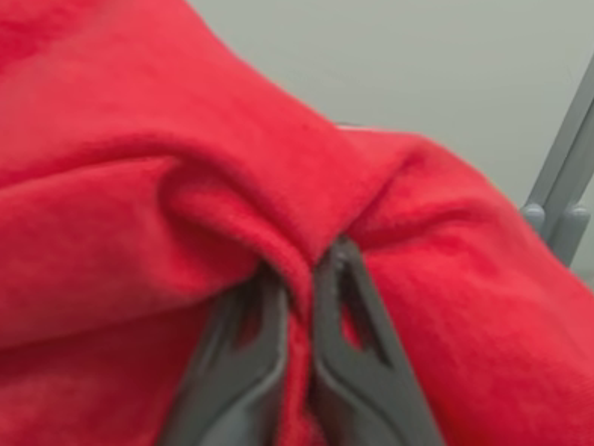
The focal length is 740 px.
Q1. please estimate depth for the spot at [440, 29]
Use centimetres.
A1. ~66.0 centimetres

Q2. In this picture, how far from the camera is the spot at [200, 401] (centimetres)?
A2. ~7.5 centimetres

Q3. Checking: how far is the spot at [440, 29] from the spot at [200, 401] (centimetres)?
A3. ~63.1 centimetres

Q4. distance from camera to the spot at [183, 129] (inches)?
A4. ~3.4 inches

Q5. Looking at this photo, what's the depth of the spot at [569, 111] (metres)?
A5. ~0.780 metres

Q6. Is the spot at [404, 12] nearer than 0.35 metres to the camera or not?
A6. nope

